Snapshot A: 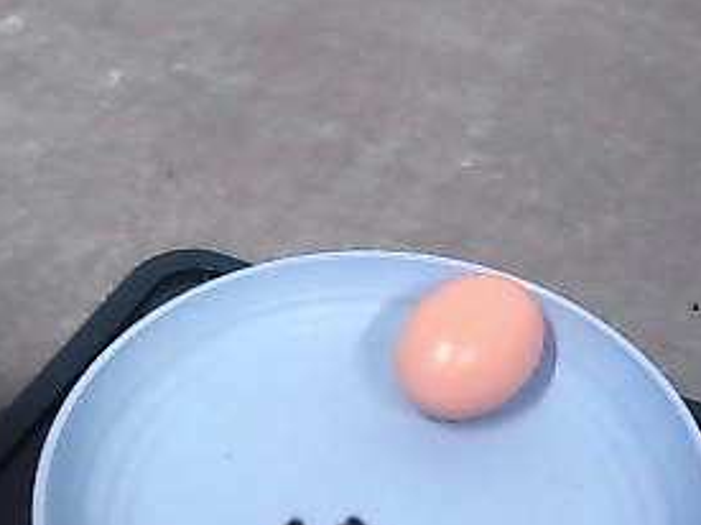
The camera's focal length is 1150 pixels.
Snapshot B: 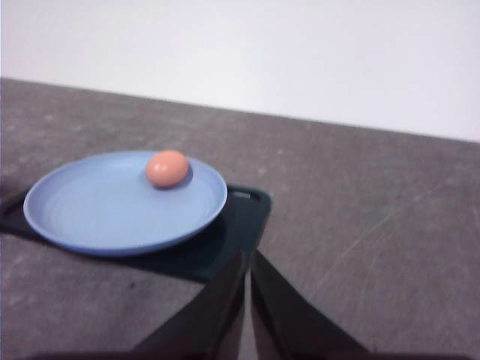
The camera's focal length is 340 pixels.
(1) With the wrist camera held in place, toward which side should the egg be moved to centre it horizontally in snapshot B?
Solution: right
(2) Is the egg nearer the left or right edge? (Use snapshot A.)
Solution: right
